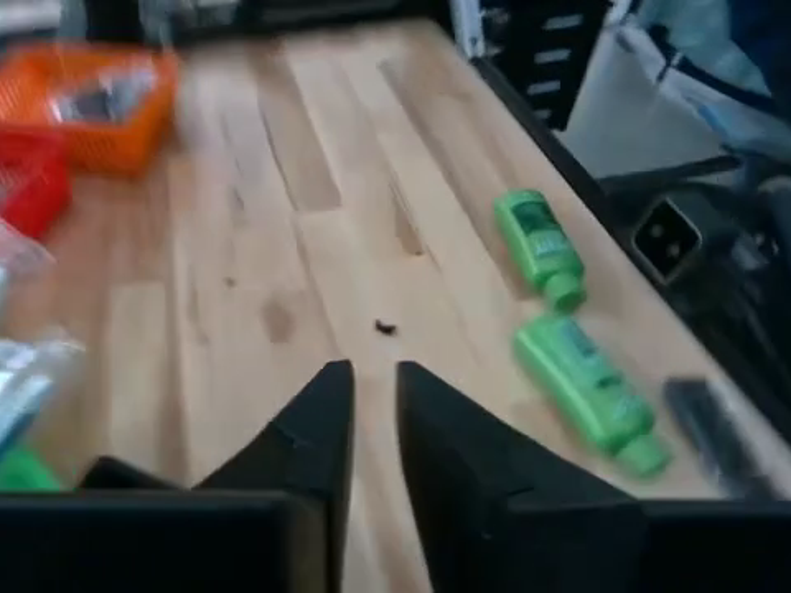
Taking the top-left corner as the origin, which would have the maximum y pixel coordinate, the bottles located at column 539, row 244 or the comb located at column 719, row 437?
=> the comb
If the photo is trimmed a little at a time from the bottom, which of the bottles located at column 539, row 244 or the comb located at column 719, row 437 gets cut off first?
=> the comb
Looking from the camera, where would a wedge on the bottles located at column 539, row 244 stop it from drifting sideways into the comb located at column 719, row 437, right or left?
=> right
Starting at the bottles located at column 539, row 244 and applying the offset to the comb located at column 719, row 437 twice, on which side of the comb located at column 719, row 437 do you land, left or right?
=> right
